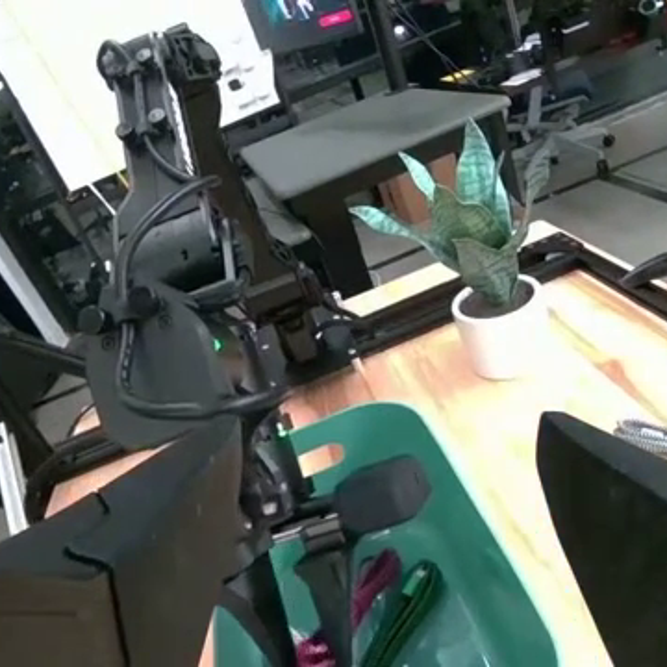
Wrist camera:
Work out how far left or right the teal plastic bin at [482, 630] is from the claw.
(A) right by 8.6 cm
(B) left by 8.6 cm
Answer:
A
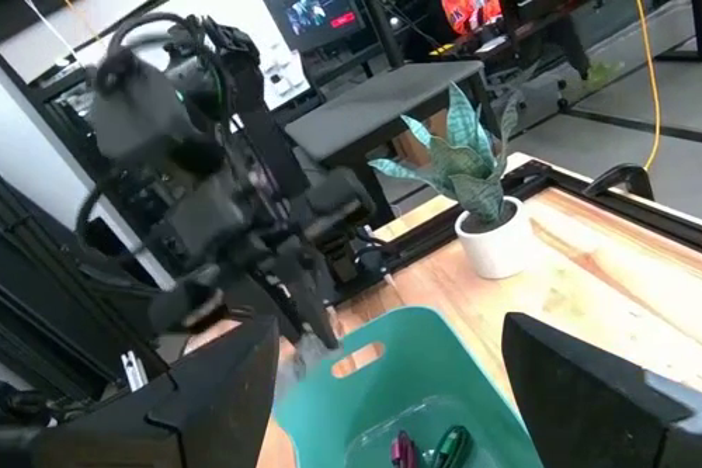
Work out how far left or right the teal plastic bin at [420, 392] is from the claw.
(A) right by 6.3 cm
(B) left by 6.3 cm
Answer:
A
